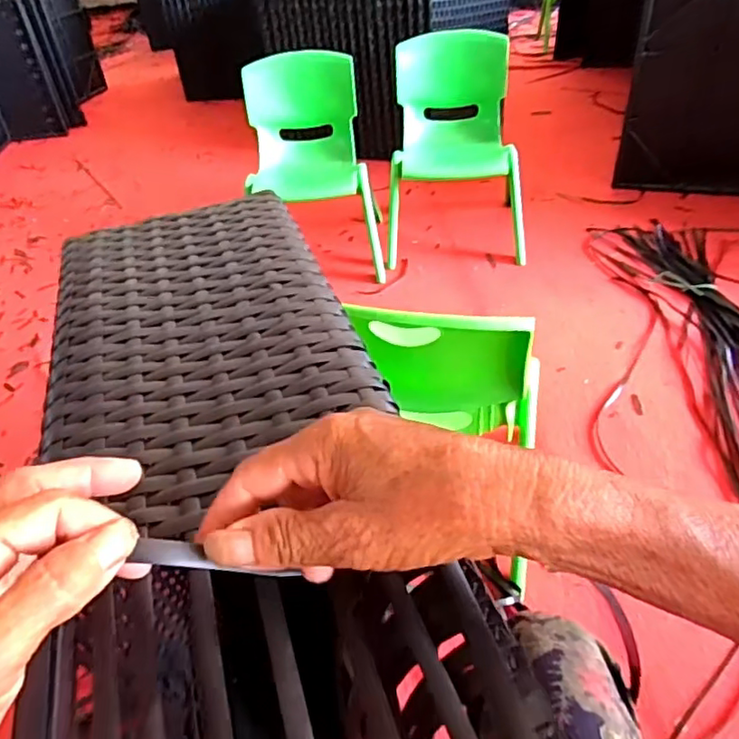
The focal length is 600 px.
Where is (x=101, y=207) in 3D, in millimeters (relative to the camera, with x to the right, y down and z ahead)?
(-958, -579, 2088)

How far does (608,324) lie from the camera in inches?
54.14

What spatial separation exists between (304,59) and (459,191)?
0.63 metres

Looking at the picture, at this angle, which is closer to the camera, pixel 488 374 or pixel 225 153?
pixel 488 374

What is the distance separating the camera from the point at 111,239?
1.581ft

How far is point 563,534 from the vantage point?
0.661 ft

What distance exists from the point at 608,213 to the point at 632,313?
499mm

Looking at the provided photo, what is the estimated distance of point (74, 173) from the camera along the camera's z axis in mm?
2337

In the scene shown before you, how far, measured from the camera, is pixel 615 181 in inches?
72.76

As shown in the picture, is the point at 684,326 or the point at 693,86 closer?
the point at 684,326

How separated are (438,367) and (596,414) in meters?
0.58

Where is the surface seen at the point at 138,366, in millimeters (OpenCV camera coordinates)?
(-138, -2, 355)

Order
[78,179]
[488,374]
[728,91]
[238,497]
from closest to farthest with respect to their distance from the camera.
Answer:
[238,497]
[488,374]
[728,91]
[78,179]

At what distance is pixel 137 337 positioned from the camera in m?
0.38

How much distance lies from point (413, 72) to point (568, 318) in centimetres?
76.6

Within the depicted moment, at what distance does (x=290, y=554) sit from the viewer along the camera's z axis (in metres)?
0.22

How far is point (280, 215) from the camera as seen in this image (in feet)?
1.61

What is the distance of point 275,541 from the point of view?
0.738 feet

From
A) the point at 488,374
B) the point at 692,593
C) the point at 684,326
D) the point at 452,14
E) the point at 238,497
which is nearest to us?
the point at 692,593

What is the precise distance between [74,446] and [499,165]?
1.40 meters

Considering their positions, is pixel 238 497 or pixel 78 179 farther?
pixel 78 179

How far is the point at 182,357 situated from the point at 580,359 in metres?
1.08

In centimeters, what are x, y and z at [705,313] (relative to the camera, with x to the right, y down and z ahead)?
(75.2, -12.9, 138.6)
